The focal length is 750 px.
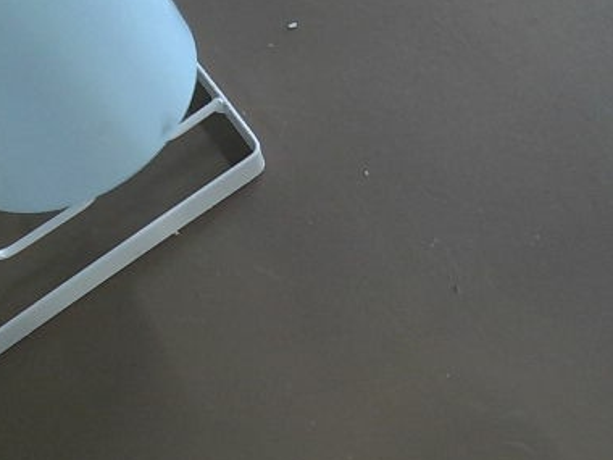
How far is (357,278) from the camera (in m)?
0.268

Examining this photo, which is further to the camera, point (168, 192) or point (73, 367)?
point (168, 192)

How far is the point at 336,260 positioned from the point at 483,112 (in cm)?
8.0

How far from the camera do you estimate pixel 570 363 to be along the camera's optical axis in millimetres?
252

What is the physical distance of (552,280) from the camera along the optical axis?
26.2cm

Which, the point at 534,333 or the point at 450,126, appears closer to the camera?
the point at 534,333

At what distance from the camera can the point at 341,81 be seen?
0.970 feet

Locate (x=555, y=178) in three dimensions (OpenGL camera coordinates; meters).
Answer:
(0.090, 0.018, -0.275)

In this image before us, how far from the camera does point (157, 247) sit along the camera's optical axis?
277 millimetres

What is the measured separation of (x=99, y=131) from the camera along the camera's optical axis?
177mm

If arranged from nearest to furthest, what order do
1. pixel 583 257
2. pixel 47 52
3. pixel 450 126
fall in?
pixel 47 52 → pixel 583 257 → pixel 450 126

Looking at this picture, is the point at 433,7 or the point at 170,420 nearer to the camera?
the point at 170,420

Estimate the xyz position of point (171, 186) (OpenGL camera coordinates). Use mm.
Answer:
(-51, 16, -285)

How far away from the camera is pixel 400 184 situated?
27.9 centimetres

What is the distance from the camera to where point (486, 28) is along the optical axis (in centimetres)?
29.9

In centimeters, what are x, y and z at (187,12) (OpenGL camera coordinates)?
(-4.8, 8.9, -31.2)

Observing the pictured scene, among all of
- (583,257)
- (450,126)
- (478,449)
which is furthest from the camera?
(450,126)

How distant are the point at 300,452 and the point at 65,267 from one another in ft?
0.363

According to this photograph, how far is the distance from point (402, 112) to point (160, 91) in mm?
126

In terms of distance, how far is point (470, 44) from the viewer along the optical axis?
297 millimetres

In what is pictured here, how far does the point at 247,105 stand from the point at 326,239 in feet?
0.209

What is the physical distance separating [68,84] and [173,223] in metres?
0.112

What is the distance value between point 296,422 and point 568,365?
0.308 feet
